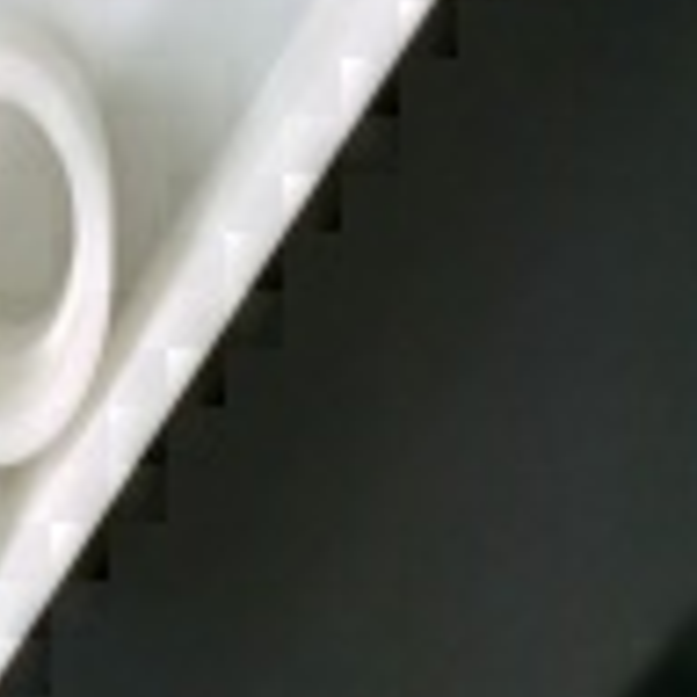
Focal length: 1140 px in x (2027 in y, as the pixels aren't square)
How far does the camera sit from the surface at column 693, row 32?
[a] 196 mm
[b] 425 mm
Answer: a
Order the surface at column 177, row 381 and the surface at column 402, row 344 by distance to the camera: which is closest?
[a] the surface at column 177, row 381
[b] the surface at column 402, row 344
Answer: a
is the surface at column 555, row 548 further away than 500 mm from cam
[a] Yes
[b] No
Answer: b
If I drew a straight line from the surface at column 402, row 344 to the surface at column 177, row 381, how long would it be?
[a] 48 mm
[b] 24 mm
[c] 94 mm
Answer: a
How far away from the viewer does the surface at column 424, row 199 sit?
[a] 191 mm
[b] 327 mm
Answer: a
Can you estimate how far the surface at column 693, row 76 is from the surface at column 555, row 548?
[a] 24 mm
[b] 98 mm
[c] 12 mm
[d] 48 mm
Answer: d
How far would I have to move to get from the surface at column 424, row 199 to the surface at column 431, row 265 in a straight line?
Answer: 6 mm.
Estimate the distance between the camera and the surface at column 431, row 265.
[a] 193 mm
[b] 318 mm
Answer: a
